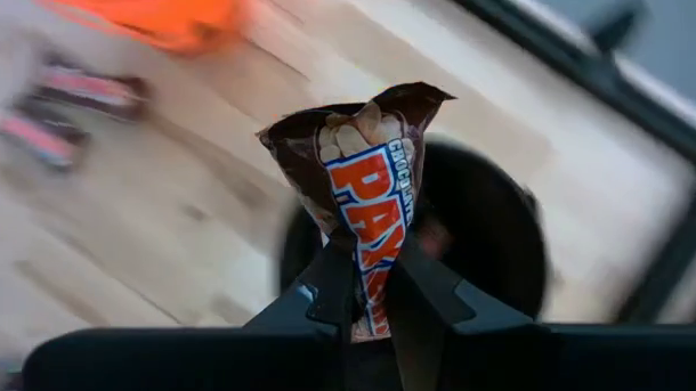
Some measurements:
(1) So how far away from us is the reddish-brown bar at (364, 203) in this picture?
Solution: Its depth is about 3.4 inches.
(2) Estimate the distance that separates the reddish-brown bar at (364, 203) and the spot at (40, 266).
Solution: Just about 13.7 inches.
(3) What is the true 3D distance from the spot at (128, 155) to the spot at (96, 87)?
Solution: Just about 2.3 inches.
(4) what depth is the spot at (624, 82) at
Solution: Around 11.8 inches.
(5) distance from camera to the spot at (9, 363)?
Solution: About 11.9 inches.
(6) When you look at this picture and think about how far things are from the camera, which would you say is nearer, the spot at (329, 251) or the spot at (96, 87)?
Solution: That's the spot at (329, 251).
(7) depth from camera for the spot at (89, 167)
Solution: That's 12.2 inches.
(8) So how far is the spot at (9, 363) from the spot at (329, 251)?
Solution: Estimated: 14.5 inches.
